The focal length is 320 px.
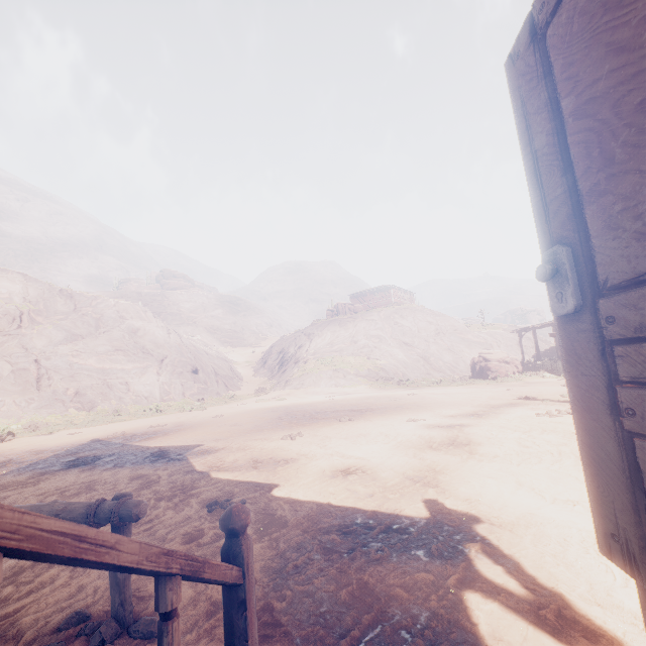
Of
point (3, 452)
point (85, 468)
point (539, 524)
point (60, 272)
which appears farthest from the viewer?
point (60, 272)

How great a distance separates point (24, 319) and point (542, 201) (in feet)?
106

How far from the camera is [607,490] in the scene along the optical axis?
1188mm

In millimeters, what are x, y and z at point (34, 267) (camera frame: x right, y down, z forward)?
(-63847, -12188, 71562)

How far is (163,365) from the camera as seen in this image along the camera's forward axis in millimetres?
26094

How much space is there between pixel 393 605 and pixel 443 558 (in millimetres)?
742

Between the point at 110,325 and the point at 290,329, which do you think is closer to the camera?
the point at 110,325

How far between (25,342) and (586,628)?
29.1 metres

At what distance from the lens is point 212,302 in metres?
64.9

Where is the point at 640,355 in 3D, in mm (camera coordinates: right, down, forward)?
(970, 100, 987)

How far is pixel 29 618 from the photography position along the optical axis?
101 inches

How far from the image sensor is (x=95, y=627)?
92.9 inches

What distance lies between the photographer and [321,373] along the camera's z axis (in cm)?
2597

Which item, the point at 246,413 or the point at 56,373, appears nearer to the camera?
the point at 246,413

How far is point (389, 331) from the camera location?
3338cm

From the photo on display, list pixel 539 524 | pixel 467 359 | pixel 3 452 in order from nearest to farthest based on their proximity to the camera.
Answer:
pixel 539 524, pixel 3 452, pixel 467 359

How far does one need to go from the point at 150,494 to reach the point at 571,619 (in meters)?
5.52

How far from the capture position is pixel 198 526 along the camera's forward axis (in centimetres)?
394

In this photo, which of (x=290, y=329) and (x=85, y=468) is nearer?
(x=85, y=468)

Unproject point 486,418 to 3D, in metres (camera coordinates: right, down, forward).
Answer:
(4.36, 2.55, 8.64)

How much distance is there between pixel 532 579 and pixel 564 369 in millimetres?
2213

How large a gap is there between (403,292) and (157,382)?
140 feet

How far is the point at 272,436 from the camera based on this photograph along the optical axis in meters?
9.30
